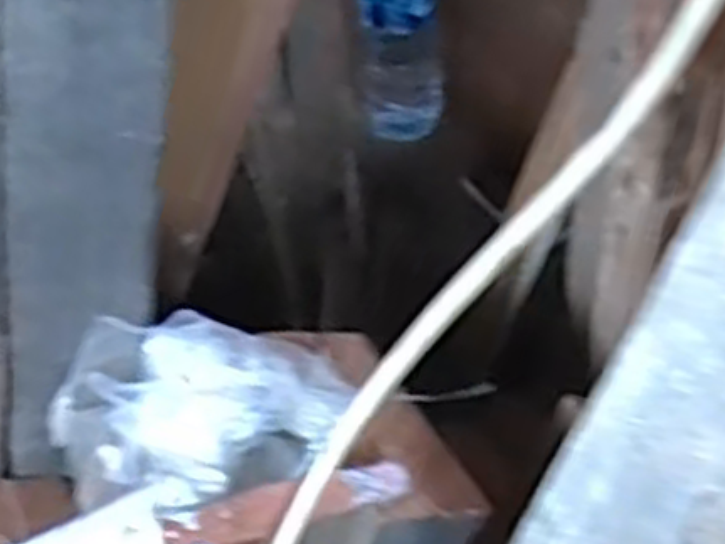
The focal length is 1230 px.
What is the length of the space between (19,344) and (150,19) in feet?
0.627

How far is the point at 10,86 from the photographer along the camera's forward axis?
52.5 cm

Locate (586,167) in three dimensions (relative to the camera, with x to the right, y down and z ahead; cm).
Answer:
(9.0, -4.2, 49.7)

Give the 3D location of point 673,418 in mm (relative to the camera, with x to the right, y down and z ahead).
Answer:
(106, 50, 422)

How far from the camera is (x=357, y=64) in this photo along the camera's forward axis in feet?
3.591

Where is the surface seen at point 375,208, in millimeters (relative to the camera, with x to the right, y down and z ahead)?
(13, -63, 1199)

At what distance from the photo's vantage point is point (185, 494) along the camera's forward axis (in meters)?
0.596

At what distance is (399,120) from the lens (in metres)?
1.117

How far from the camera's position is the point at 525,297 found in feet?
2.788

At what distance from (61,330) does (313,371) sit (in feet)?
0.425

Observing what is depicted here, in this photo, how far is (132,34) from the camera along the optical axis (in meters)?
0.524

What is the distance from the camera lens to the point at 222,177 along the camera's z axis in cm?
87.3

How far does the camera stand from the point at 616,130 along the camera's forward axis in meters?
0.483

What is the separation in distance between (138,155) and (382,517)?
0.208 meters

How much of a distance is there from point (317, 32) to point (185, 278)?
284 mm

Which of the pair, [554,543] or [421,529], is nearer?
[554,543]

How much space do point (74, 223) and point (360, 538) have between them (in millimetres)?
205

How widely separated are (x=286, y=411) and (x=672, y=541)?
242 mm

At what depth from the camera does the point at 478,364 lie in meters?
0.879
